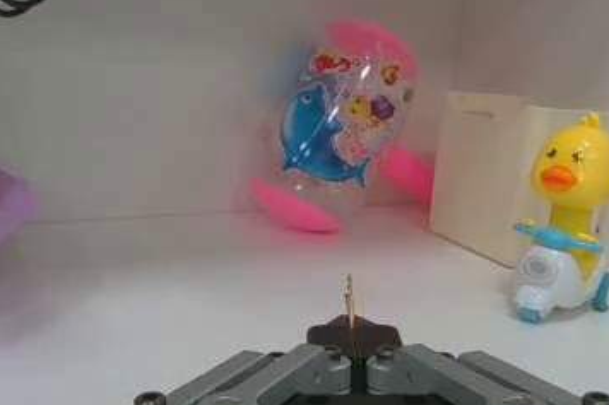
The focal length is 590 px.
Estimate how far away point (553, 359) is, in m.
0.34
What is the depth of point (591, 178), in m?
0.42
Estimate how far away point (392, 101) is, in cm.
53.3
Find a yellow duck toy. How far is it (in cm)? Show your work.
Location: (577, 164)
Opposite edges: (563, 306), (572, 127)
Apparent size = sqrt((572 - 563)^2 + (306 - 127)^2) = 179 px
Actual size ≈ 12.8 cm
Distance = focal length * actual size / apparent size = 590 * 12.8 / 179 = 42.2 cm
